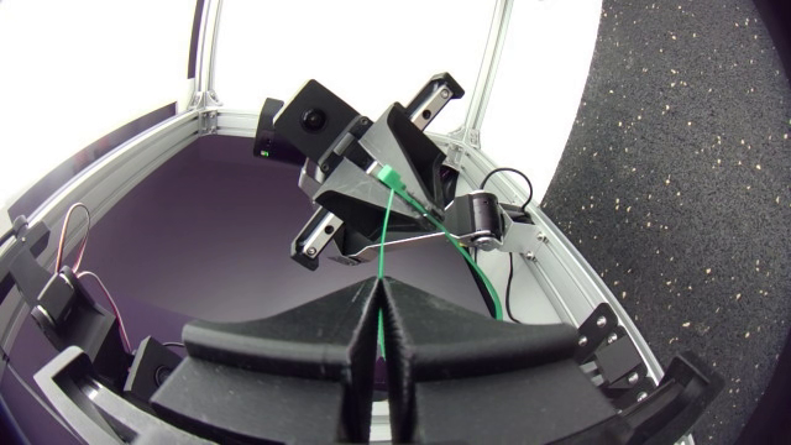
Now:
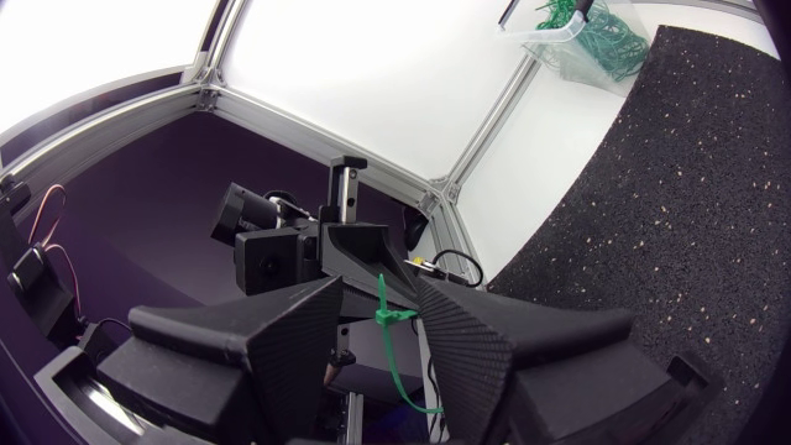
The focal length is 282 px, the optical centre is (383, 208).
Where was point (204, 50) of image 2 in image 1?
[191, 77]
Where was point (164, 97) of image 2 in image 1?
[163, 128]
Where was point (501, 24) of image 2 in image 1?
out of view
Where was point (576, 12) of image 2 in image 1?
out of view
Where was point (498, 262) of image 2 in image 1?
[543, 181]
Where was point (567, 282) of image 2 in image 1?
[616, 168]
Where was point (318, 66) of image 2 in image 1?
[307, 56]
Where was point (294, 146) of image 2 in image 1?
hidden
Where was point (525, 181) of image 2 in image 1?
[540, 99]
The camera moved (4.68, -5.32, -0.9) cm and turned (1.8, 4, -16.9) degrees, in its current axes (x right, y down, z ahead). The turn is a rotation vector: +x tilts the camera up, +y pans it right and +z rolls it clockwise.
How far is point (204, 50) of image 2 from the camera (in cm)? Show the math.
Match in image 1: (191, 77)
Lens distortion: too large to triangulate
Estimated depth ≈ 53.9 cm
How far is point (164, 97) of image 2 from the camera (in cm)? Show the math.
Match in image 1: (163, 128)
Lens distortion: too large to triangulate
Estimated depth ≈ 44.3 cm
